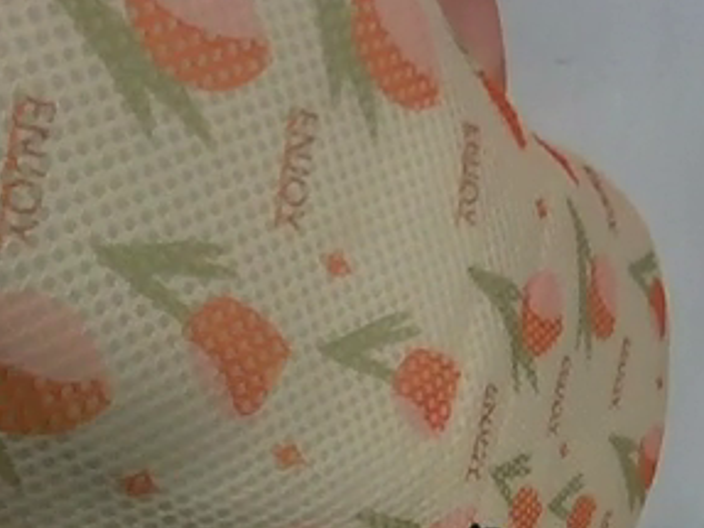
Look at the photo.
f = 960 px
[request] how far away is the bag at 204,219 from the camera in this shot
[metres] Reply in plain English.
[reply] The bag at 204,219 appears at a camera distance of 0.166 m.
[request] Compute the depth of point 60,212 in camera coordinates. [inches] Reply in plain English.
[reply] The estimated depth of point 60,212 from the camera is 5.8 in.
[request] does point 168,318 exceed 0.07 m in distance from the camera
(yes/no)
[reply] yes
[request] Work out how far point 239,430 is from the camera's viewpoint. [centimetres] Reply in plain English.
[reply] Measured from the camera, point 239,430 is 17.2 cm away.
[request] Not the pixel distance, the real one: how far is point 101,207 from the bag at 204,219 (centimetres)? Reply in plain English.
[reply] The distance separating point 101,207 and the bag at 204,219 is roughly 2.0 cm.
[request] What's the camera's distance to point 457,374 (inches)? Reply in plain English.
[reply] Point 457,374 lies at roughly 8.3 in from the camera.
